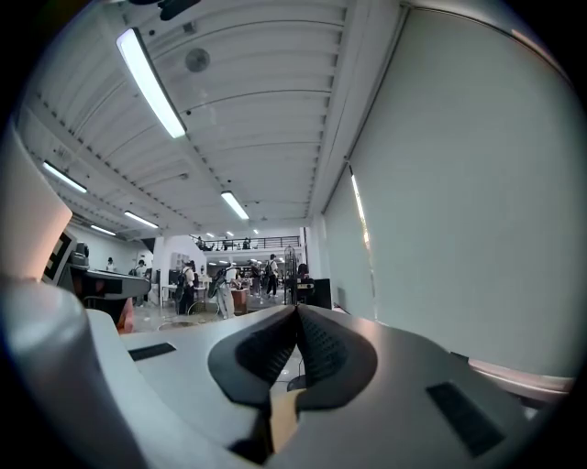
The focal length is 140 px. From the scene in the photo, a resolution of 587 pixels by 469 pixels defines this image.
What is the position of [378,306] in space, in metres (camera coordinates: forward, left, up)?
(1.367, -0.961, -0.834)

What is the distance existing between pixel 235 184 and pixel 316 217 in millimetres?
2498

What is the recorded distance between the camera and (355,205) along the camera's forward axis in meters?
1.978

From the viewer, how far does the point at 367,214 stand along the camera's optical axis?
5.417ft

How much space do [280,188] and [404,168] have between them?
2924mm

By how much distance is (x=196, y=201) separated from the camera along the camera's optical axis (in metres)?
3.565

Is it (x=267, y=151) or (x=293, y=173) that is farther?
(x=293, y=173)

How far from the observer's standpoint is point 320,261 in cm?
390.7

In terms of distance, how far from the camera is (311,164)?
2.709 meters

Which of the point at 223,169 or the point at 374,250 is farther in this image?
the point at 223,169

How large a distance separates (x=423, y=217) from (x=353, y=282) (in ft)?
5.245

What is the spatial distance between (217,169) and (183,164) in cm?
72.9

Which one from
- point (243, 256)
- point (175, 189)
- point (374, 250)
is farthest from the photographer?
point (243, 256)

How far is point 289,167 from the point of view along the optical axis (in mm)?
2763

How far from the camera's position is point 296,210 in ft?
15.573

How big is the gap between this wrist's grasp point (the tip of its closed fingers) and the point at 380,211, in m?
1.594

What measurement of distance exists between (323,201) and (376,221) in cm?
228.7

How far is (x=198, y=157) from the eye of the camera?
6.845 ft

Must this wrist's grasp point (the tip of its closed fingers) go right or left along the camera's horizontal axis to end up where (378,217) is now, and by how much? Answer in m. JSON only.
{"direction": "right", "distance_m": 0.933}

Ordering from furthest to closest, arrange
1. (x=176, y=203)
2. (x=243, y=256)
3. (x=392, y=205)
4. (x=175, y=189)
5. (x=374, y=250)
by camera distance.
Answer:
(x=243, y=256) → (x=176, y=203) → (x=175, y=189) → (x=374, y=250) → (x=392, y=205)

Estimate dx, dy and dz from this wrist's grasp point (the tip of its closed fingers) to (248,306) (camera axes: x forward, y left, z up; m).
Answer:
(4.790, 1.828, -2.741)

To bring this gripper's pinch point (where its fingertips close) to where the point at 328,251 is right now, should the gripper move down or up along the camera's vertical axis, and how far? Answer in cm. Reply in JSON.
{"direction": "down", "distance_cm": 41.2}

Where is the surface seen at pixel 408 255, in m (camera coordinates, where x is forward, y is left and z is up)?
(0.963, -0.941, -0.171)

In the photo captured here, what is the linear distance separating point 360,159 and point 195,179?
340.9cm

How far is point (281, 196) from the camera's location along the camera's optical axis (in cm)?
384.3

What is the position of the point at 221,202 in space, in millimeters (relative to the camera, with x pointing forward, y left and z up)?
(3819, 2208, 951)

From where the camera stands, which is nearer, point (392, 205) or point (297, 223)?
point (392, 205)
